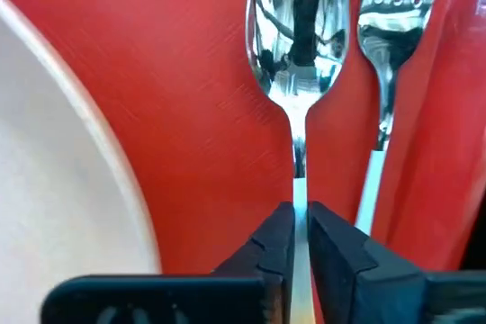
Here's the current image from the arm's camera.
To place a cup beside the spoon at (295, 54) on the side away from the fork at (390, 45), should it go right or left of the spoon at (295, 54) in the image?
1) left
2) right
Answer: 1
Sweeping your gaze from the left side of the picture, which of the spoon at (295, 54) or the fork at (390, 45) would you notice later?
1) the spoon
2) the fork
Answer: 2
